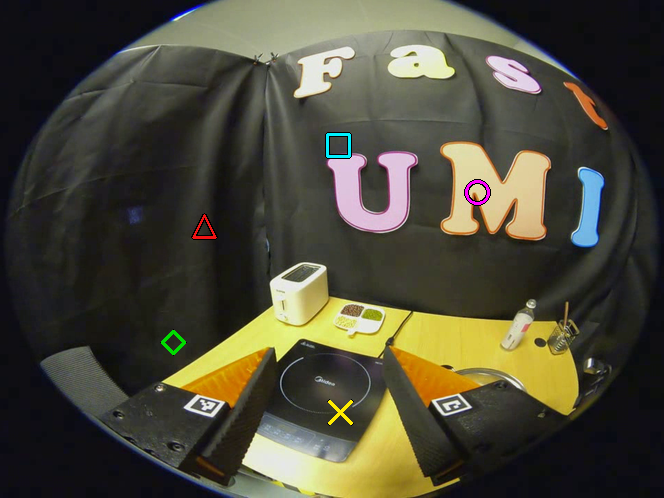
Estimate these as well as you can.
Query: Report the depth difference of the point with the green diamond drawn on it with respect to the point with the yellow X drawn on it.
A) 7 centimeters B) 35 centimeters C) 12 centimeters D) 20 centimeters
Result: D)
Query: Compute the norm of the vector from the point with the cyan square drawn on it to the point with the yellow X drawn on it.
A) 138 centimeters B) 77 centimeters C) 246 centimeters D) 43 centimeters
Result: B)
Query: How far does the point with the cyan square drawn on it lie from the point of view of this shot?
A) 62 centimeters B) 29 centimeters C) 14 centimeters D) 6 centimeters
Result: A)
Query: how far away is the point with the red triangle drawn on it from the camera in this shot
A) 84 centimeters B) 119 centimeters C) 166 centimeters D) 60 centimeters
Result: D)
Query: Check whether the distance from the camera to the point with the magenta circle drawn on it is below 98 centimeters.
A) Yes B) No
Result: A)
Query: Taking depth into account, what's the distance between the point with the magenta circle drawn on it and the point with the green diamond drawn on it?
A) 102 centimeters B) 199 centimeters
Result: A)
